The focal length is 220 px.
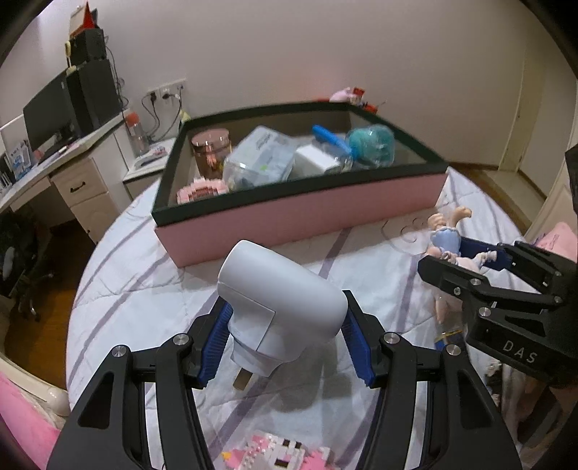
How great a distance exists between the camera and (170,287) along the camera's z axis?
0.16m

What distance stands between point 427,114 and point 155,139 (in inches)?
77.58

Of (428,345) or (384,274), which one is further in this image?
(384,274)

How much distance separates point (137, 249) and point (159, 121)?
48.44 inches

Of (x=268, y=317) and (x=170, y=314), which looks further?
(x=170, y=314)

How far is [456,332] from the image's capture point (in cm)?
10.9

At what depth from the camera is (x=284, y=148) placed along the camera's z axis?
0.738 ft

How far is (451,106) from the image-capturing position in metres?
1.24

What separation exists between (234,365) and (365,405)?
82 mm

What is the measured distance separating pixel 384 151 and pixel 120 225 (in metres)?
0.32

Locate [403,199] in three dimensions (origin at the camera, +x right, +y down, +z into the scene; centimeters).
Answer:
(11.4, -3.7, 18.8)

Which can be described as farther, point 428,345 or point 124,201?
point 124,201

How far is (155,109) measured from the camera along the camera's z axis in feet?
3.15

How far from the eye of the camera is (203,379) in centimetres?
6.2

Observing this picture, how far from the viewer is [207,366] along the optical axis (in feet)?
0.23

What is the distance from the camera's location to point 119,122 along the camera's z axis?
0.80 m

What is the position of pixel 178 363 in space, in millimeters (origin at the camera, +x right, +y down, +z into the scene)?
(-36, 43, 61)

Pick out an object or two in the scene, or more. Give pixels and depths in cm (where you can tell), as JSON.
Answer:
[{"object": "pink block model", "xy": [278, 451]}, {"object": "copper jar", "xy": [210, 151], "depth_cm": 21.9}, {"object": "monitor", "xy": [47, 116]}, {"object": "clear plastic tub", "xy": [260, 158]}, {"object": "doll", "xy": [446, 238], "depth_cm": 13.3}, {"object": "white plug adapter", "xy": [281, 299], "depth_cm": 8.4}]
